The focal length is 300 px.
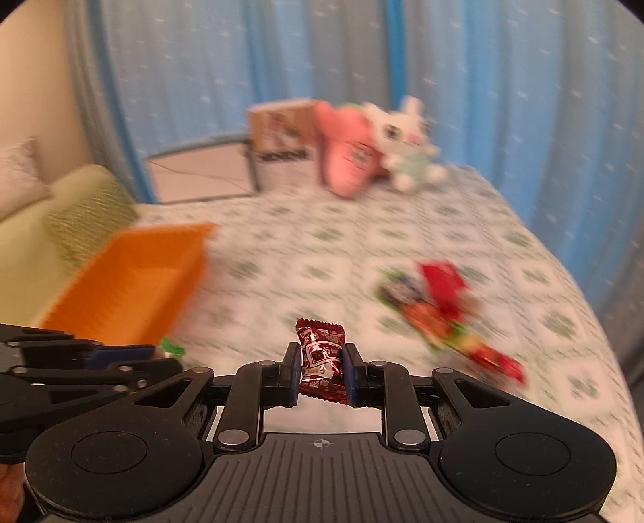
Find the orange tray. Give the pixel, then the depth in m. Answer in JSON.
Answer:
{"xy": [133, 277], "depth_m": 0.435}

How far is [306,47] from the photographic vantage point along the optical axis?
0.66 m

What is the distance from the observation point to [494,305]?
311 mm

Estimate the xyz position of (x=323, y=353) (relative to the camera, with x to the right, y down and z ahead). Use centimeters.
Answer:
(0.1, 3.4, 13.2)

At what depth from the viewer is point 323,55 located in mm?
658

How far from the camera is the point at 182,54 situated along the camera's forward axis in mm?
762

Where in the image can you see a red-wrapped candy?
[322, 358]

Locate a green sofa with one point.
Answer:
(60, 225)

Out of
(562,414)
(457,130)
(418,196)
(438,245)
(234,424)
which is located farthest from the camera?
(457,130)

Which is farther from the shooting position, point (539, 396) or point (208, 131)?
point (208, 131)

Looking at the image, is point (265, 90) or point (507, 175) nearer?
point (507, 175)

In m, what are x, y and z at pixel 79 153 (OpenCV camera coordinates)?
(-1.325, -0.688, 1.143)

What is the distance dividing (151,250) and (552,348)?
1.853 ft

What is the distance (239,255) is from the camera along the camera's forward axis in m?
0.45

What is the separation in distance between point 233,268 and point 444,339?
11.65 inches

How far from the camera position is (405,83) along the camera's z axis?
59.9 centimetres

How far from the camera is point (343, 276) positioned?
0.38m

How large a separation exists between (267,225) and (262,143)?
0.647 feet

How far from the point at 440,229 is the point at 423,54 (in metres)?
0.47

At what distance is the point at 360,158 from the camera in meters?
0.56
